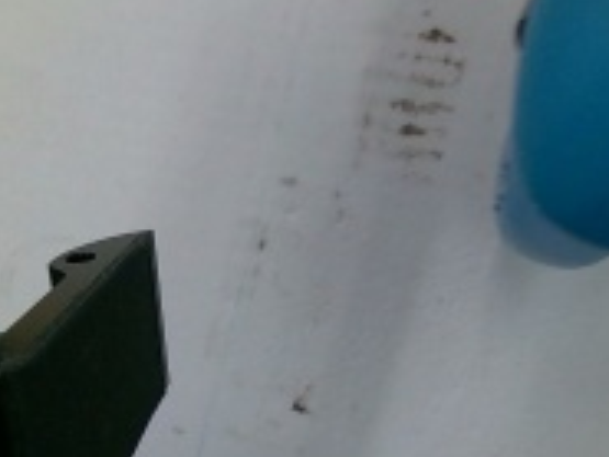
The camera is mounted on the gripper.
How far is it from the surface at <511, 274> over to the surface at <409, 235>?
4.9 cm.
I want to know how far the surface at <574, 47> is from the camera.
11.8 cm.
Estimate how far from the lens the surface at <409, 235> is.
32.0 cm.
Is distance camera to the surface at <449, 445> smaller than 20 cm?
Nope.
Compute the depth of the surface at <291, 120> in camera coordinates.
33.6 cm.
Distance, the surface at <449, 445> to the surface at <403, 409>?
2.6 cm.
Is the gap between the camera and the surface at <607, 452> smaller than 22 cm?
Nope.
